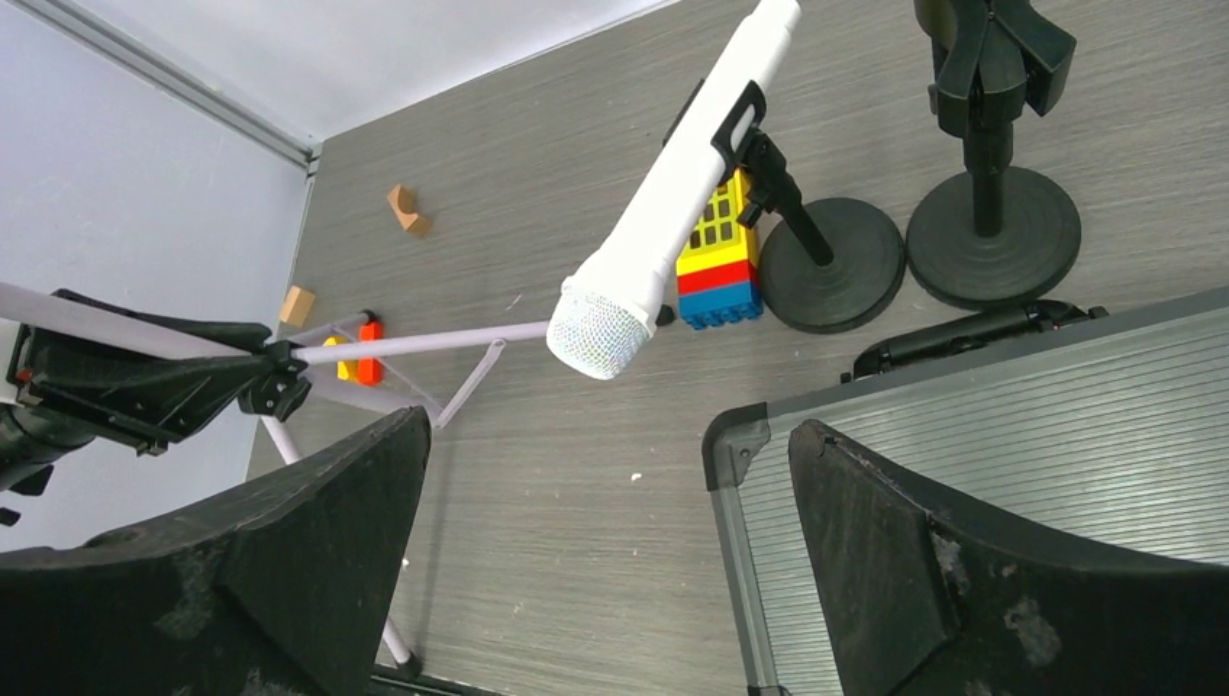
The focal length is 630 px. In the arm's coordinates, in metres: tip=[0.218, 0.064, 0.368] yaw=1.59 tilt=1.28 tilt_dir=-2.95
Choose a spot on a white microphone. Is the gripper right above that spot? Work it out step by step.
White microphone: at (599, 332)
Where the gripper would land: (868, 523)
Error right in the image ≈ -0.068 m
Error up in the image ≈ 0.071 m
Image right, in the arm's axes = (cos(yaw), sin(yaw)) = (cos(1.59), sin(1.59)) = (-0.019, 1.000)
Image up, in the arm's axes = (-sin(yaw), cos(yaw)) = (-1.000, -0.019)
Move = error right × image right + error up × image up = -0.068 × (-0.019, 1.000) + 0.071 × (-1.000, -0.019) = (-0.070, -0.069) m
Target = tip + move = (0.218, 0.064) + (-0.070, -0.069) = (0.148, -0.005) m
Length of the move = √((-0.070)² + (-0.069)²) = 0.098 m
Lined up (within 0.02 m)? 0.098 ≥ 0.02, so no
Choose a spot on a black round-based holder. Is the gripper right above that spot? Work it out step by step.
Black round-based holder: at (992, 238)
Where the gripper would land: (868, 523)
Error right in the image ≈ 0.111 m
Error up in the image ≈ 0.188 m
Image right, in the arm's axes = (cos(yaw), sin(yaw)) = (cos(1.59), sin(1.59)) = (-0.019, 1.000)
Image up, in the arm's axes = (-sin(yaw), cos(yaw)) = (-1.000, -0.019)
Move = error right × image right + error up × image up = 0.111 × (-0.019, 1.000) + 0.188 × (-1.000, -0.019) = (-0.190, 0.107) m
Target = tip + move = (0.218, 0.064) + (-0.190, 0.107) = (0.028, 0.171) m
Length of the move = √((-0.190)² + 0.107²) = 0.218 m
Lined up (within 0.02 m)? 0.218 ≥ 0.02, so no
